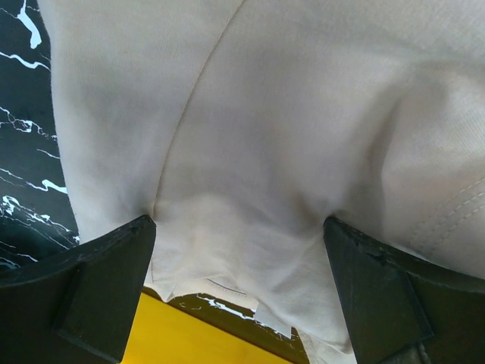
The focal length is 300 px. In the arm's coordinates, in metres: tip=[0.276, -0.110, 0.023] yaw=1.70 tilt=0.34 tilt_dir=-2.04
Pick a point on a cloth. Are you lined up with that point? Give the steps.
Cloth: pixel (241, 121)
Spot straight below the gripper: (240, 221)
Offset right in the image ~ 0.000 m
Offset up in the image ~ 0.054 m
Image right, in the arm's axes = (cos(yaw), sin(yaw)) = (cos(1.70), sin(1.70)) = (-0.129, 0.992)
Image up, in the arm's axes = (-sin(yaw), cos(yaw)) = (-0.992, -0.129)
Move = offset right * image right + offset up * image up = 0.000 * (-0.129, 0.992) + 0.054 * (-0.992, -0.129) = (-0.054, -0.007) m
Target = tip + move = (0.276, -0.110) + (-0.054, -0.007) = (0.222, -0.117) m
Distance to move = sqrt((-0.054)**2 + (-0.007)**2) = 0.054 m
Lined up (within 0.02 m)? 0.054 >= 0.02, so no
